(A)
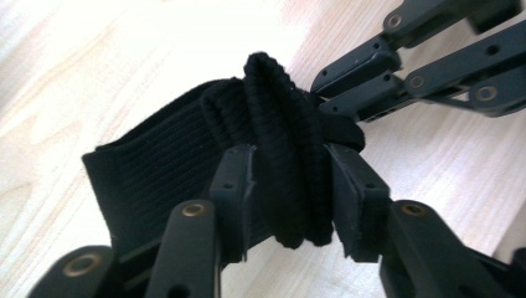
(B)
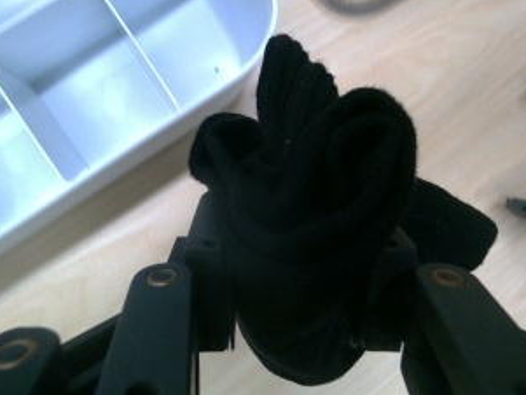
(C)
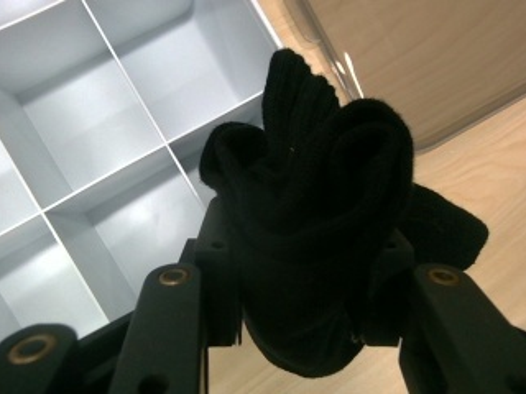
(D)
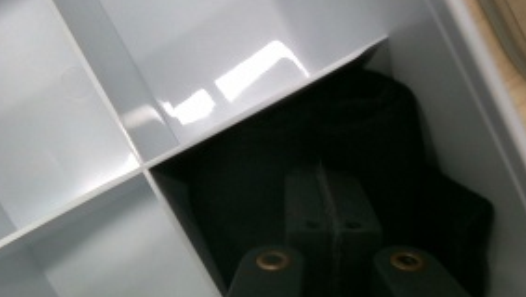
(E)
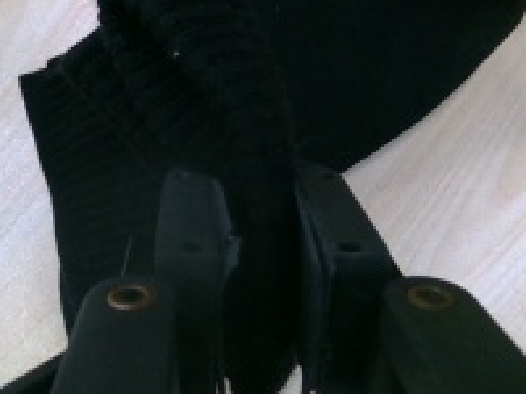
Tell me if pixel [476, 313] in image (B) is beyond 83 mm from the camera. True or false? false
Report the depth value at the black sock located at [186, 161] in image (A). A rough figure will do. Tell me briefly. Around 111 mm.
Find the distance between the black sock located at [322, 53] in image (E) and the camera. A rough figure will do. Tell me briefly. About 188 mm from the camera.
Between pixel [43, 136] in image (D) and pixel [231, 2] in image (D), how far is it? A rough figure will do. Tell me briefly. I'd say 79 mm.
